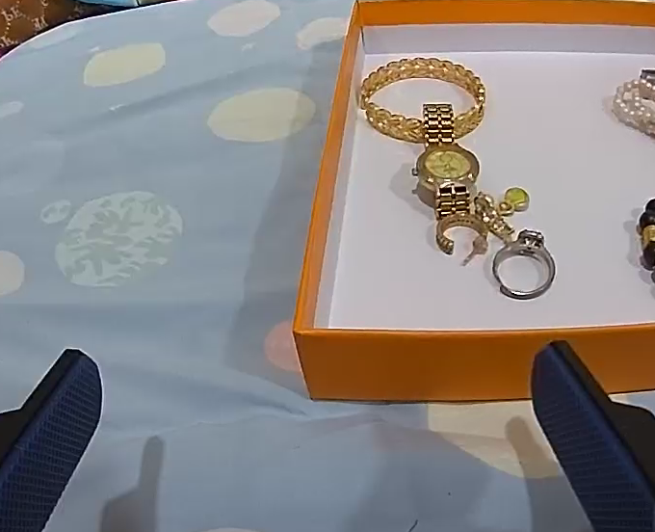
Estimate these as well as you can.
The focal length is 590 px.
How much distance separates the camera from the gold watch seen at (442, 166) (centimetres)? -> 20.8cm
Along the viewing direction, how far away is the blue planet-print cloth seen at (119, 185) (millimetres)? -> 241mm
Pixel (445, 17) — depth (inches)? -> 11.0in
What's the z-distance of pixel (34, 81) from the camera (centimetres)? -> 32.8cm
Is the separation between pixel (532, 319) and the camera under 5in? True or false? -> false
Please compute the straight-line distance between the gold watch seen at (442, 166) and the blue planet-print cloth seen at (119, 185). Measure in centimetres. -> 13.4cm
